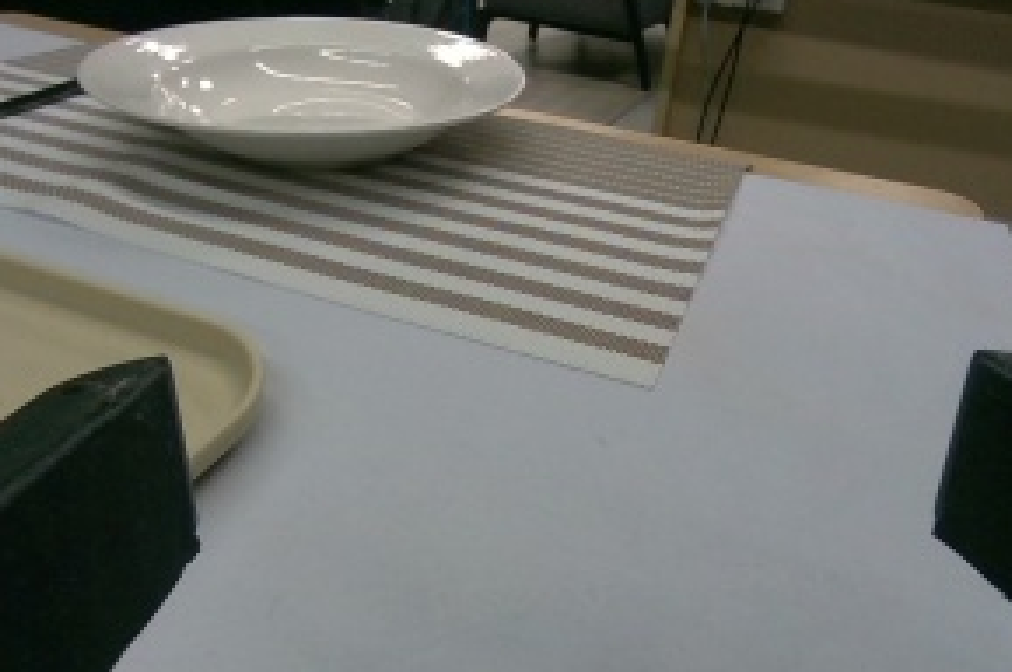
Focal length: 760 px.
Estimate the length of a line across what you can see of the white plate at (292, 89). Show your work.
True size ≈ 19.6 cm
Edges: (85, 91), (520, 91)
Size in pixels = 520 − 85 = 435 px
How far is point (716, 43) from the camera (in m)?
1.424
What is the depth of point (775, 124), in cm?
145.6
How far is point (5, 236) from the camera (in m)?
0.290
